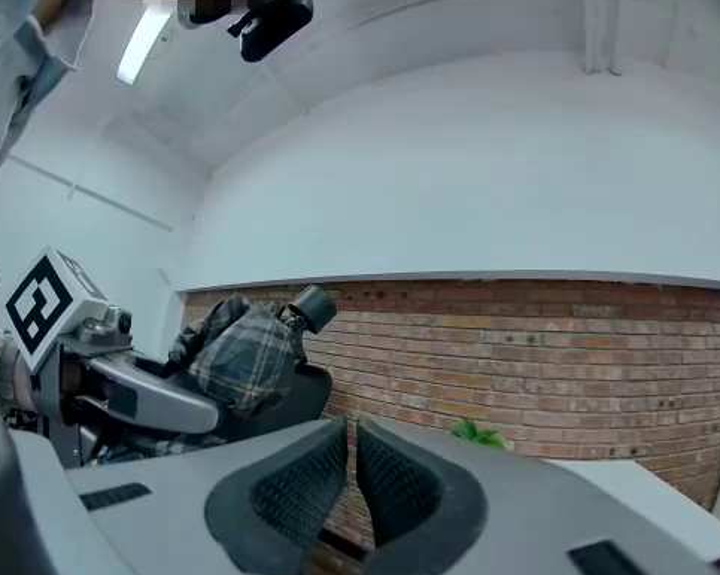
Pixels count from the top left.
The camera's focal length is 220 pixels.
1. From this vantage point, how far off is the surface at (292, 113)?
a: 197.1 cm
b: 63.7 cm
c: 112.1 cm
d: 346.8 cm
a
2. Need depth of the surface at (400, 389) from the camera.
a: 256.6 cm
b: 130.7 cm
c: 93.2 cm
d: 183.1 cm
c
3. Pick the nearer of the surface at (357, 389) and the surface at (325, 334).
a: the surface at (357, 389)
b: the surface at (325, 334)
a
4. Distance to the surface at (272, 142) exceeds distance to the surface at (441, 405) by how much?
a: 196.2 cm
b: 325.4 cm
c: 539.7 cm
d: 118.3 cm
d
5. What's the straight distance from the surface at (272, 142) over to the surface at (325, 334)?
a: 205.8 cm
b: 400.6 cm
a
